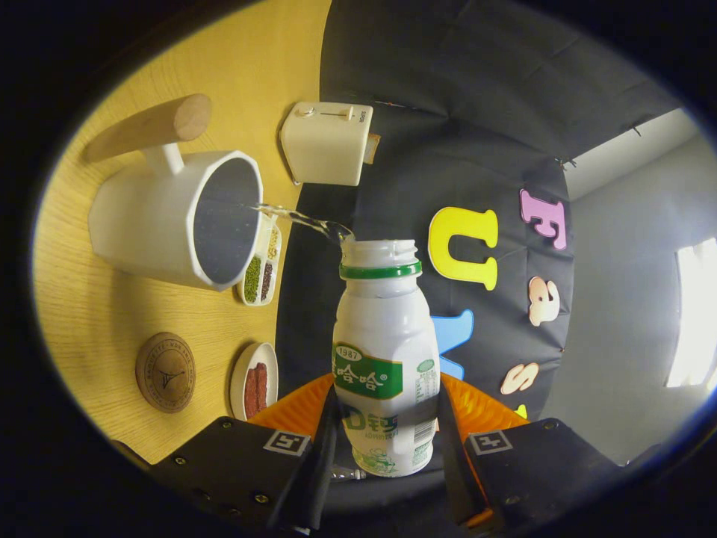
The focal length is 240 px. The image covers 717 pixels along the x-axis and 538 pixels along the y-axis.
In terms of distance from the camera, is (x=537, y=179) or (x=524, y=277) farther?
(x=537, y=179)

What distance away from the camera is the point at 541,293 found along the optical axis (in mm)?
968

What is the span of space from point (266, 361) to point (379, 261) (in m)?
0.493

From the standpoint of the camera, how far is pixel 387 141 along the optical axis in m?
1.035

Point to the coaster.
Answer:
[165, 371]

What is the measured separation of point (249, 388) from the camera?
36.3 centimetres

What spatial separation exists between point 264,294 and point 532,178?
156.8 cm

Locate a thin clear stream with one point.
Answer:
(296, 218)

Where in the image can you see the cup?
[163,221]

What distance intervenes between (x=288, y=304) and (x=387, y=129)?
3.415 ft

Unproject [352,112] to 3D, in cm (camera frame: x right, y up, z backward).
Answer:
(-3.9, 52.2, -57.5)

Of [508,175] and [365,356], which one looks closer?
[365,356]

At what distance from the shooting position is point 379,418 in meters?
0.095

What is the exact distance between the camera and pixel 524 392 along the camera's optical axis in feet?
2.807

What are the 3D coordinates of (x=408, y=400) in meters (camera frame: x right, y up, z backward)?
(0.021, -0.070, -0.096)

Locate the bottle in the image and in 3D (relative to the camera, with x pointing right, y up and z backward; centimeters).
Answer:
(385, 351), at (1.0, -3.9, -9.5)

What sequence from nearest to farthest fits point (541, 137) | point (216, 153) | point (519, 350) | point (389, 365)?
point (389, 365) < point (216, 153) < point (519, 350) < point (541, 137)

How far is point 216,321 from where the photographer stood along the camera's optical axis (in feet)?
1.123

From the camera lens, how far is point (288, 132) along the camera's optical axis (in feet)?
1.895

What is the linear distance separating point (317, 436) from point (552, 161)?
200.1 cm

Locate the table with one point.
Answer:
[95, 314]

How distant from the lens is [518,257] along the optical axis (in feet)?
3.290
